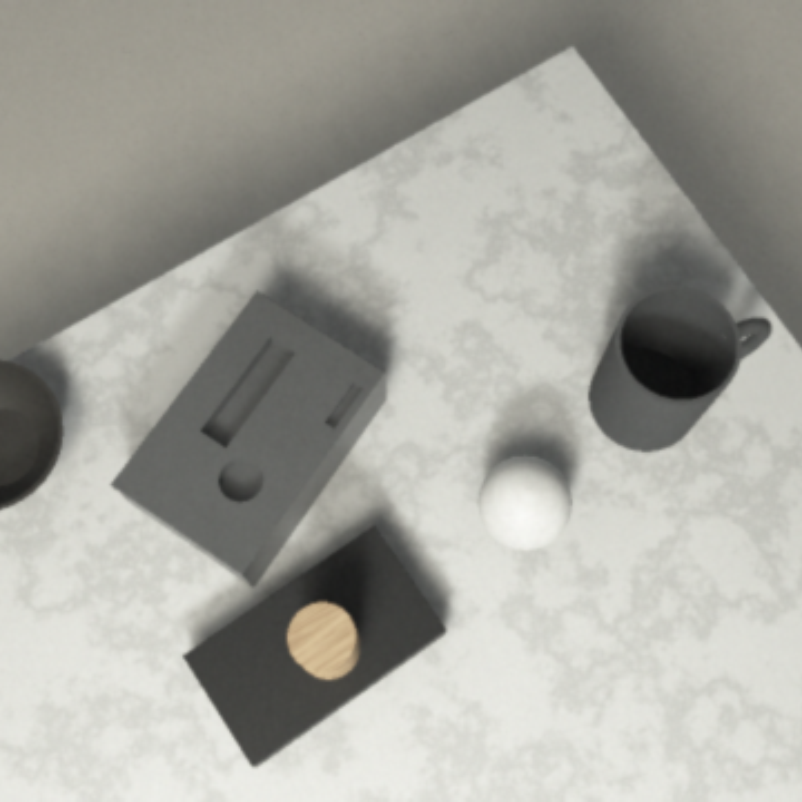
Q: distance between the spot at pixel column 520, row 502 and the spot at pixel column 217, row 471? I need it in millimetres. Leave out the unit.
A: 187
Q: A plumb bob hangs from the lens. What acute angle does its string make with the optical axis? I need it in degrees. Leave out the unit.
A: 17
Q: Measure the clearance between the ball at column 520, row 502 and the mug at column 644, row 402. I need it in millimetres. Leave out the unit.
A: 49
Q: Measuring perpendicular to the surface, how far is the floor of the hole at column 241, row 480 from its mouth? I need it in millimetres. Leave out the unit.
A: 12
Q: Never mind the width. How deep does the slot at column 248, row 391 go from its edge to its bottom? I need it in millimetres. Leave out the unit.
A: 13
